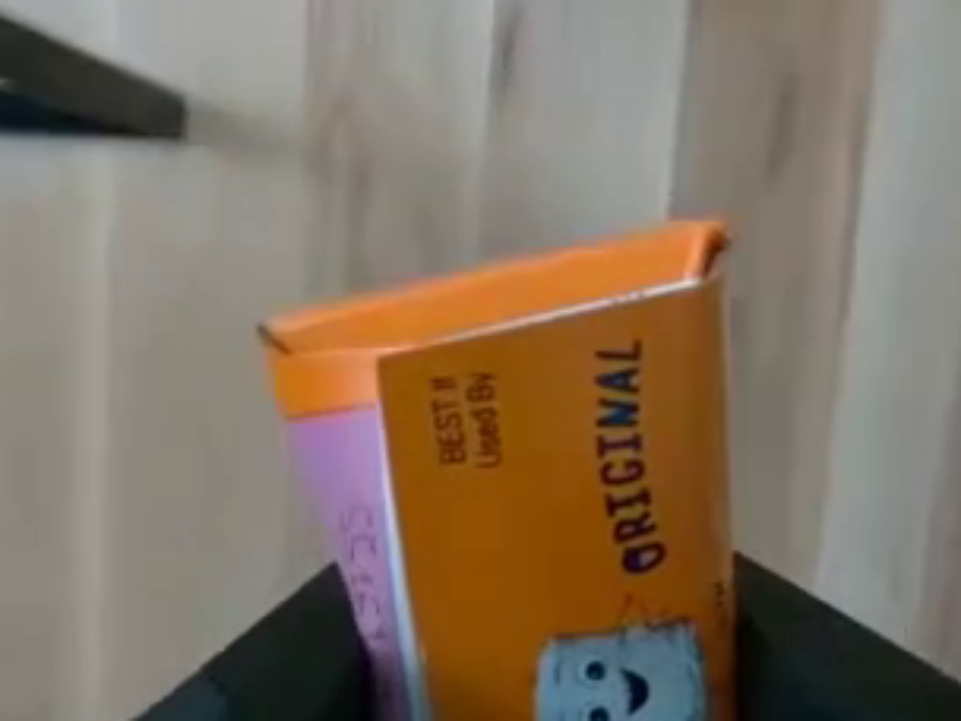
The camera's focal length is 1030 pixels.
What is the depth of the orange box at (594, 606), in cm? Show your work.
Real size ≈ 3.0 cm
Opposite edges: (358, 620), (731, 599)
Apparent size = √((731 - 358)² + (620 - 599)²) = 374 px
Depth = focal length × real size / apparent size = 1030 × 3.0 / 374 = 8.3 cm
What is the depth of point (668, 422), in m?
0.08
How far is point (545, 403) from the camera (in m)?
0.08
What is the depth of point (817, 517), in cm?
24.3
